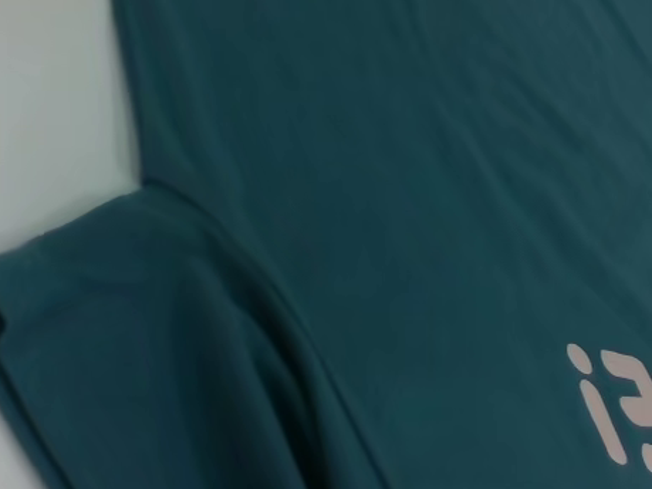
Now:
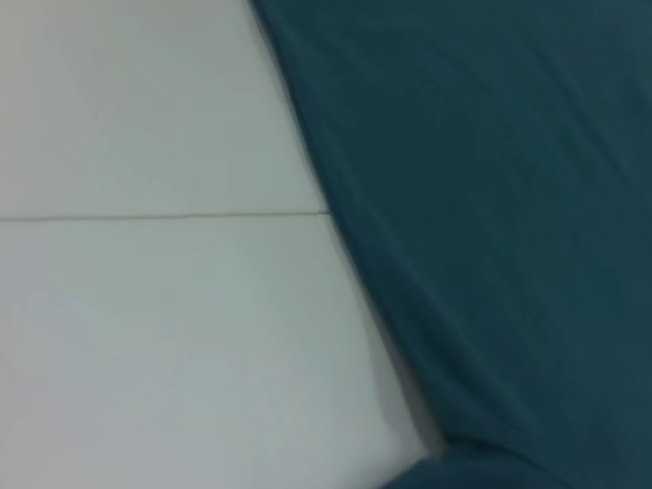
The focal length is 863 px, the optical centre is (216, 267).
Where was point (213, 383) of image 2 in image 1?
out of view
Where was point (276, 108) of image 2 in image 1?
out of view
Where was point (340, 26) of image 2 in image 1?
out of view
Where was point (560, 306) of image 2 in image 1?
[320, 110]
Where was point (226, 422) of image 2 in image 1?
out of view
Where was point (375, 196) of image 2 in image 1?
out of view
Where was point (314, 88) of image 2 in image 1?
out of view
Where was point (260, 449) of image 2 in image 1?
out of view
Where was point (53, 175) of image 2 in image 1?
out of view
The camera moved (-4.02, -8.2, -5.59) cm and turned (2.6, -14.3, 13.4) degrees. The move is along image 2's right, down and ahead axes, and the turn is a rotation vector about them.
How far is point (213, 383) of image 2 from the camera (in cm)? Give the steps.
Match in image 1: out of view, so can't triangulate
Depth ~ 32.5 cm
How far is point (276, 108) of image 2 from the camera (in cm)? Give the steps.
Match in image 1: out of view, so can't triangulate
Depth ~ 44.7 cm
